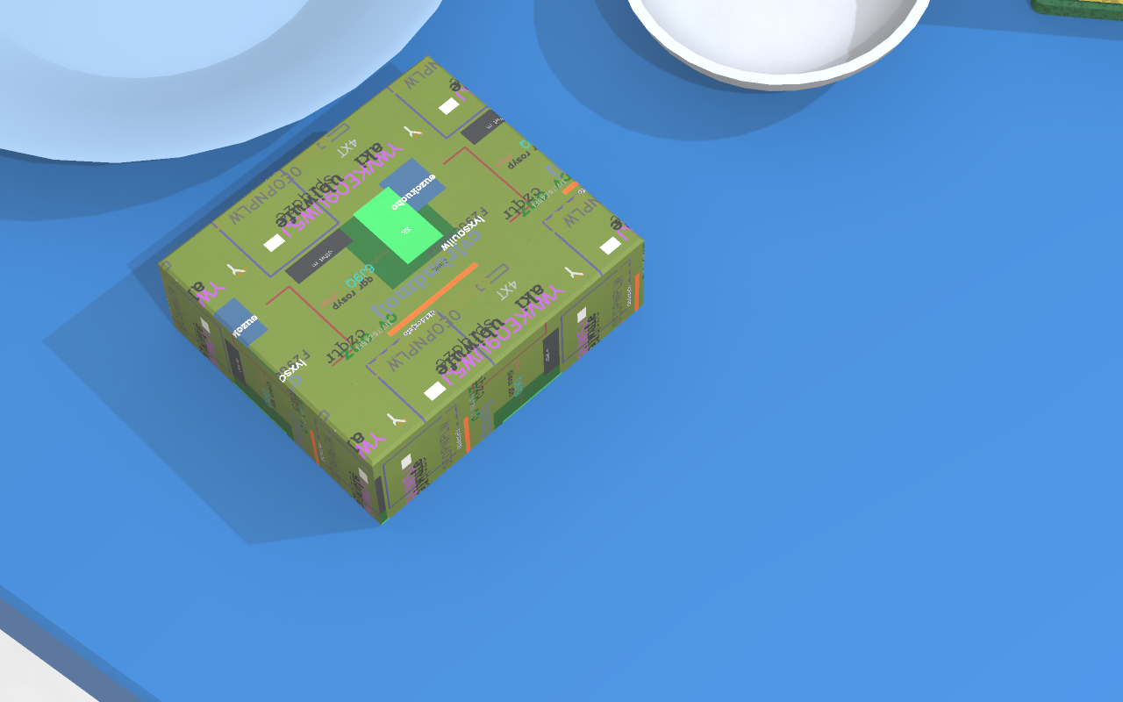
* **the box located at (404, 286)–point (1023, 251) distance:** 153 millimetres
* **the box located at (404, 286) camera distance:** 638 millimetres
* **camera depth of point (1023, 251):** 676 millimetres
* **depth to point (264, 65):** 697 millimetres
